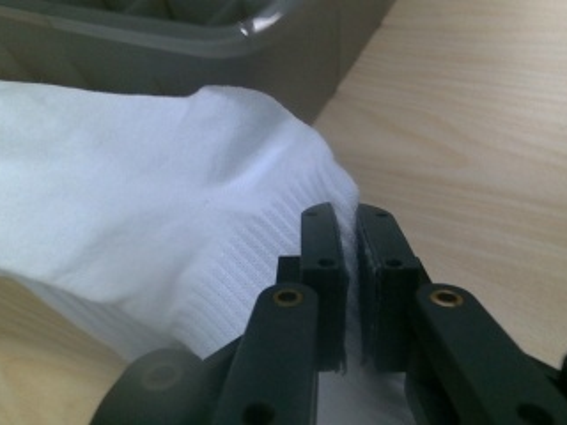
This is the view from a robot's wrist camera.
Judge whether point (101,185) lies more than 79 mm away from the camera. yes
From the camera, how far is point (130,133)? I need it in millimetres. Point (130,133) appears at a camera distance of 146 mm.
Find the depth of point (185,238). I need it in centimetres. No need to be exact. Point (185,238) sits 11 cm from the camera.
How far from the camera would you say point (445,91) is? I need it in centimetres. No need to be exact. Point (445,91) is at a depth of 21 cm.
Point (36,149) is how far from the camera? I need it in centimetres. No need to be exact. From where the picture was taken, point (36,149) is about 15 cm away.
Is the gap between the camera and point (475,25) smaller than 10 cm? no
